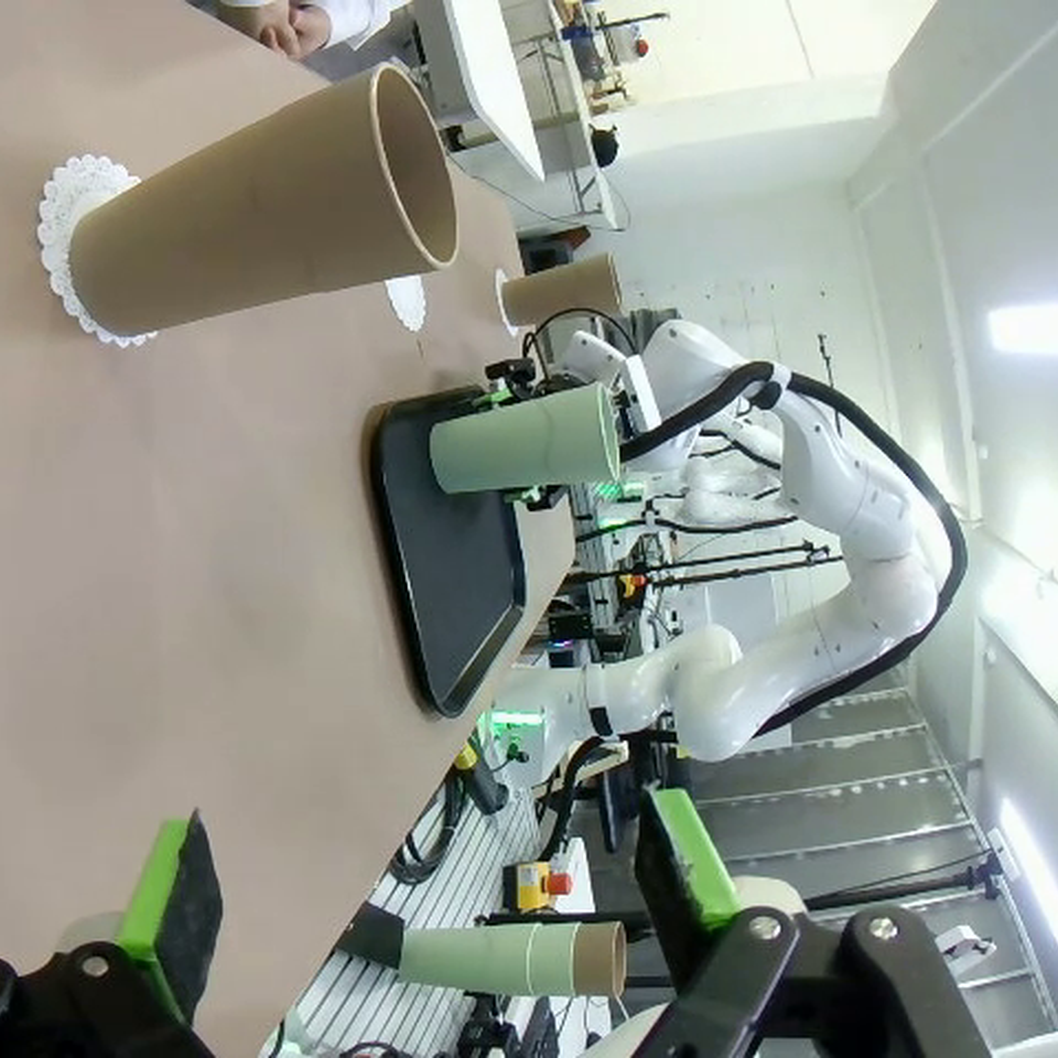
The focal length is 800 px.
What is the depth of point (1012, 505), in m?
3.162
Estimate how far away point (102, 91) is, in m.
0.338
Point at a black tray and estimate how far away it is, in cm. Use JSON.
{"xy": [452, 545], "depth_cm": 73.1}
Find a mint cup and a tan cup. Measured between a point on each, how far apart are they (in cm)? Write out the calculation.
Mint cup: pixel (554, 439), depth ≈ 66.0 cm
Tan cup: pixel (329, 197), depth ≈ 26.4 cm
Offset in the image plane ≈ 13.7 cm
Depth offset = 66.0 - 26.4 = 39.6 cm
Total distance = sqrt(offset in the image plane^2 + depth offset^2) = sqrt(13.7^2 + 39.6^2) = 41.9 cm
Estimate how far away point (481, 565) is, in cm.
79.8
